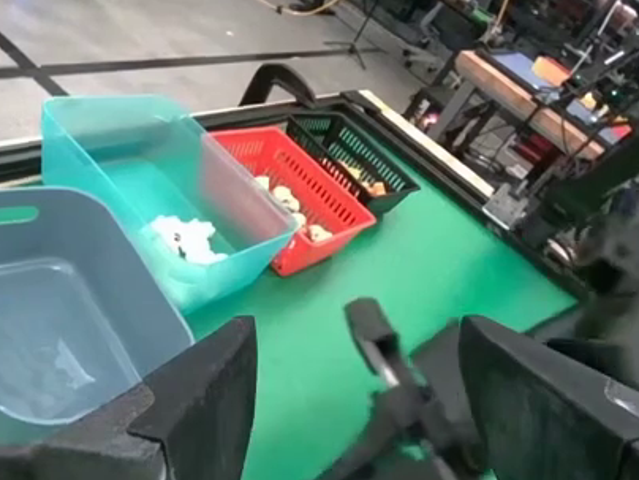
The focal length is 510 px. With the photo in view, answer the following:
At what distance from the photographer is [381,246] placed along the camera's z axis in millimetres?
596

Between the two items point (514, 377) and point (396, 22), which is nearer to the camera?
point (514, 377)

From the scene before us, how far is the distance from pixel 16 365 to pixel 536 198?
0.716 meters

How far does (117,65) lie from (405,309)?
7.396ft

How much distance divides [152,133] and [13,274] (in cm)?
18.8

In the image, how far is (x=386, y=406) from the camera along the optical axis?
0.927 feet

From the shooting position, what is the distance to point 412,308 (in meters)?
0.534

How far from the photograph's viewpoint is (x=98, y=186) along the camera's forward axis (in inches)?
13.54

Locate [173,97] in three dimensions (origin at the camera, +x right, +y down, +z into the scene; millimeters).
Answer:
(-679, -658, 2378)

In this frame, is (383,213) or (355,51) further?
(355,51)

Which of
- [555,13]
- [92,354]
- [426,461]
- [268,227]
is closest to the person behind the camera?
[426,461]

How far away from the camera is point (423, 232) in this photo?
2.228ft

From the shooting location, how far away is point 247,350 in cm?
9.4

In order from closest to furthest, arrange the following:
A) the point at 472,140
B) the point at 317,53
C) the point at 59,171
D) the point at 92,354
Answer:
the point at 92,354 < the point at 59,171 < the point at 472,140 < the point at 317,53

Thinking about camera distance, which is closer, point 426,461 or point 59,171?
point 426,461

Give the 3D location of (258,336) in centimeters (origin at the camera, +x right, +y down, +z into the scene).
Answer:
(-4.8, 7.5, 39.9)

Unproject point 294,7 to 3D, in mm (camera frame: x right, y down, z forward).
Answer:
(-223, -2090, 4648)

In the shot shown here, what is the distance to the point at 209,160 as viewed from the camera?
443 millimetres

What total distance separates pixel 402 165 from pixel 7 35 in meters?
2.027

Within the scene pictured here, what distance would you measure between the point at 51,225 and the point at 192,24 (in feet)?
10.413

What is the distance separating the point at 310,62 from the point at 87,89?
6.254ft

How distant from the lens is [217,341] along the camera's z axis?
0.300 feet

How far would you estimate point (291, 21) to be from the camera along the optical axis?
420.7 cm
